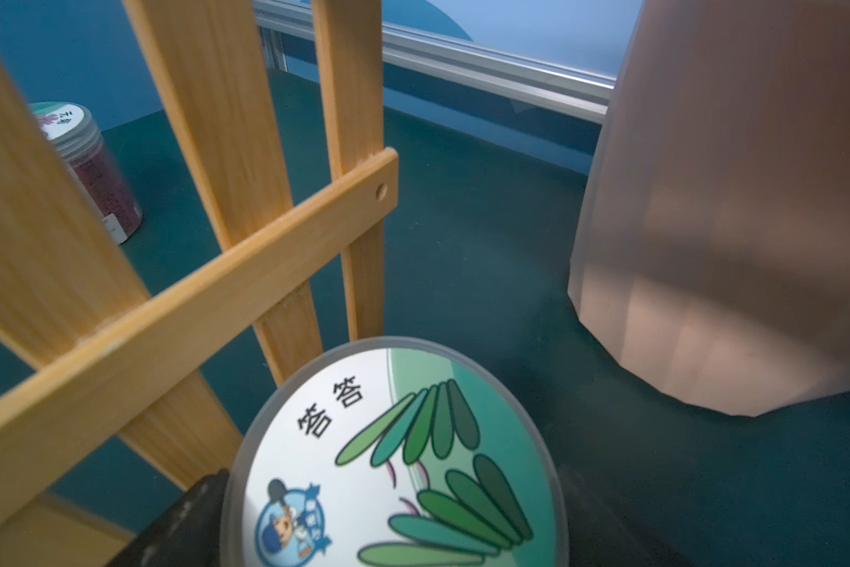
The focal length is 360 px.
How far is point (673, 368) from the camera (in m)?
0.204
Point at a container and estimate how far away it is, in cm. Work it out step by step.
Location: (392, 520)
Edges: (229, 485), (559, 485)
Span in pixels = 559 - 229 = 330 px
Physical span ≈ 7.8 cm
Depth = focal length × physical span / span in pixels = 360 × 7.8 / 330 = 8.5 cm
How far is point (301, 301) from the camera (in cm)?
10.7
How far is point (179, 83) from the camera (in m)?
0.061
